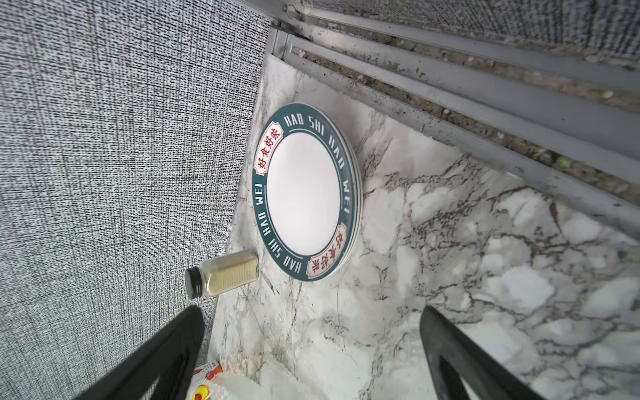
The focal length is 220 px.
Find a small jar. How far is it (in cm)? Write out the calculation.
Pixel: (225, 273)
Edges: (217, 257), (227, 291)
Size in the image = √((227 − 217)² + (291 − 257)²) = 35 px
Physical size ≈ 5.2 cm
Depth = focal length × physical size / size in the image = 220 × 5.2 / 35 = 32.7 cm
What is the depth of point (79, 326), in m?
0.453
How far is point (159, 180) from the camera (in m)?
0.385
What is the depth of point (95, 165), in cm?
32.3
